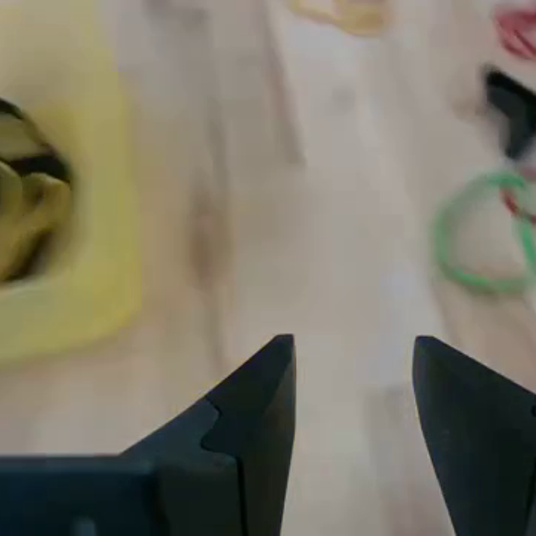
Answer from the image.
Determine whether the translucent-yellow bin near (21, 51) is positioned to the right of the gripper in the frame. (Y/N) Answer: N
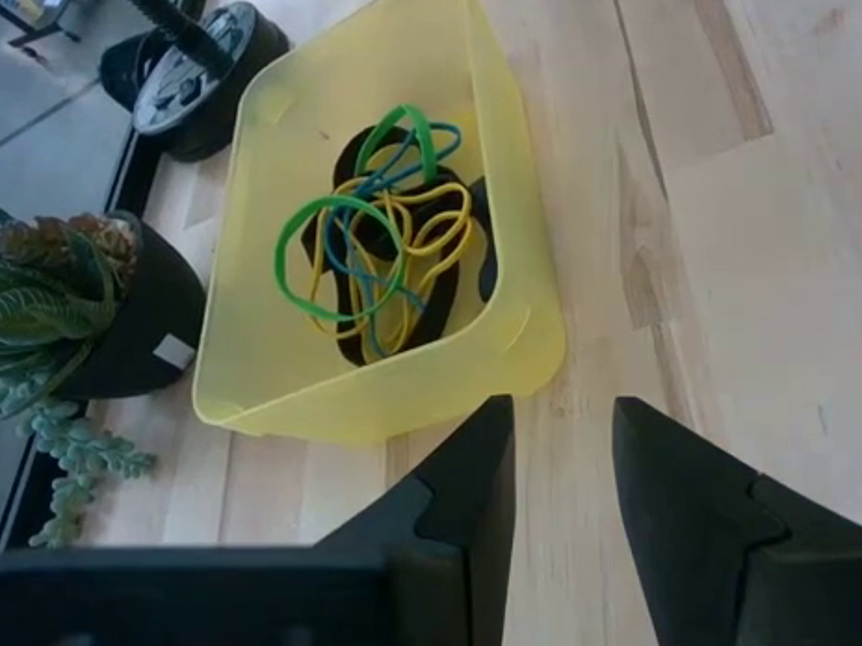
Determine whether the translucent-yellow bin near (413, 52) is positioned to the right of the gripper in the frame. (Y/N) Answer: N
